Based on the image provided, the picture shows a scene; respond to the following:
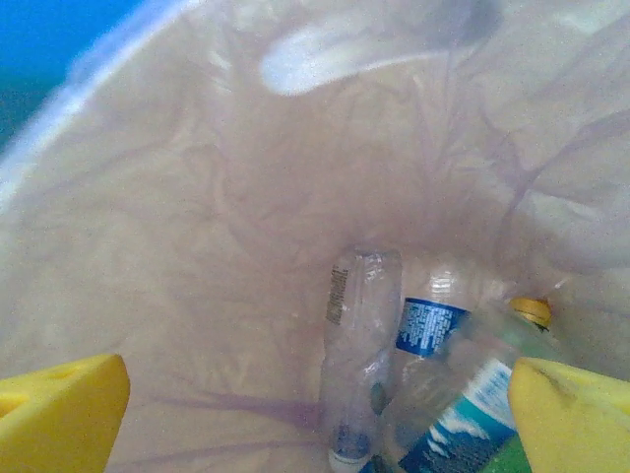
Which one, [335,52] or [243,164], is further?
[243,164]

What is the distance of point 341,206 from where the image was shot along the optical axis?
24.4 cm

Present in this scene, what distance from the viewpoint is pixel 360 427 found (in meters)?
0.288

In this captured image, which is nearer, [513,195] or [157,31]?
[157,31]

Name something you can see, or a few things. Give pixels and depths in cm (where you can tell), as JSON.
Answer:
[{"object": "blue-labelled bottle", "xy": [428, 325], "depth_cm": 28.1}, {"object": "clear bottle", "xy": [358, 346]}]

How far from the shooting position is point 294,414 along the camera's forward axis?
0.294 m

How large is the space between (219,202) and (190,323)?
0.066 metres

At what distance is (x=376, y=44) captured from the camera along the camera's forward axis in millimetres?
146

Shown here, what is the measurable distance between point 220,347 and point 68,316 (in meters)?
0.102

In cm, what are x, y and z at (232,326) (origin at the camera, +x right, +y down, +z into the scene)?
(-4.8, 5.4, 23.3)

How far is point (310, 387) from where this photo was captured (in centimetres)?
31.5

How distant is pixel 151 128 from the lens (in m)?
0.135

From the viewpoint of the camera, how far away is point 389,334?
28.7 cm

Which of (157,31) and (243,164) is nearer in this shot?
(157,31)

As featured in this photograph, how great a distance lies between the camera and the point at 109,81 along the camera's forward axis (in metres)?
0.117

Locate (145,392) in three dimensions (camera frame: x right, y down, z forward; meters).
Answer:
(-0.075, 0.070, 0.172)

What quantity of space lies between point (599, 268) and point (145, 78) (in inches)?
9.47

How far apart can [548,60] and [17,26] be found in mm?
291
